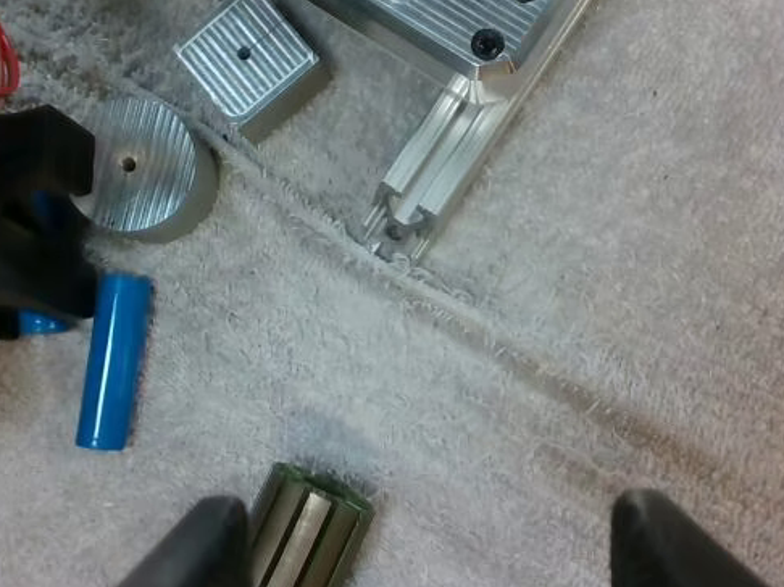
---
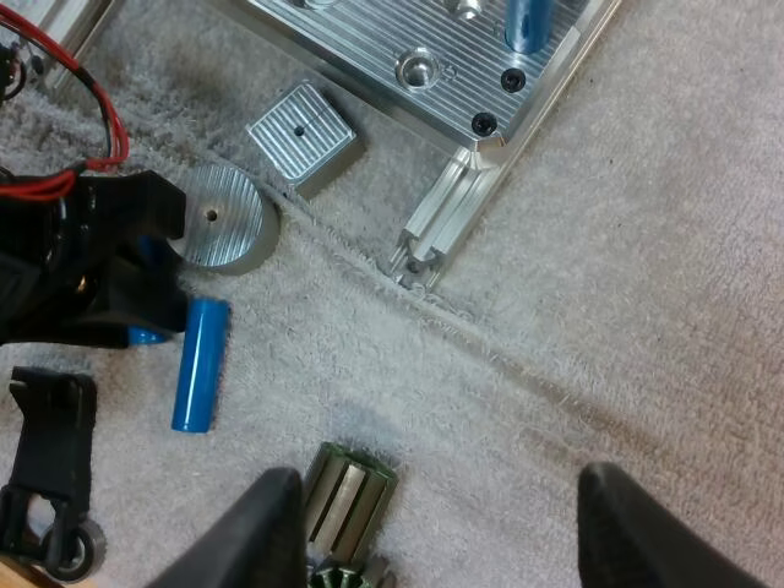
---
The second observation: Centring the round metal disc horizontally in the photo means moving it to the right.
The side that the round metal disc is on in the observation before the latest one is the left.
